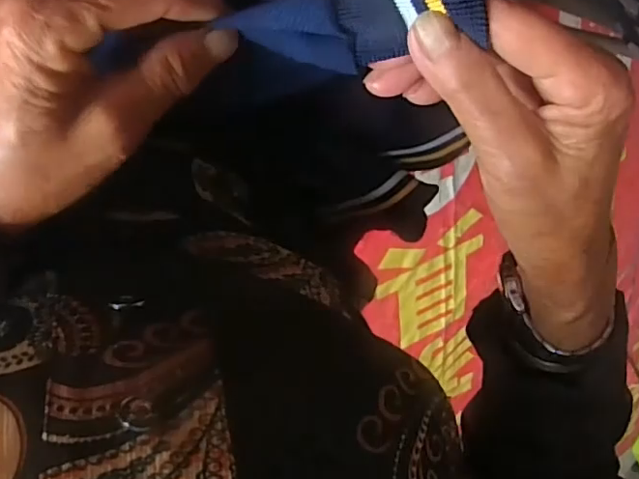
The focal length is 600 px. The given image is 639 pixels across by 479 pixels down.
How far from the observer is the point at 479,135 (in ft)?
0.635

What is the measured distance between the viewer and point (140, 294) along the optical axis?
22.1 centimetres

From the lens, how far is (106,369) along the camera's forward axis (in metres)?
0.187

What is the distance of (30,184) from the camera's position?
0.173m

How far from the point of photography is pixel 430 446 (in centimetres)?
23.3

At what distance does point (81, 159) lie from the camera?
0.575ft

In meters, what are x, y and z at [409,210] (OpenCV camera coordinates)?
(0.055, -0.016, 0.354)

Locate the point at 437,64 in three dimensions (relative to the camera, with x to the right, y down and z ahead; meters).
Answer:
(0.042, -0.055, 0.188)

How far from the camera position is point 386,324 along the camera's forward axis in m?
1.149

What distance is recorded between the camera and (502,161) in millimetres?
193

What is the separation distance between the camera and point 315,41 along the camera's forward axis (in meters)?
0.196
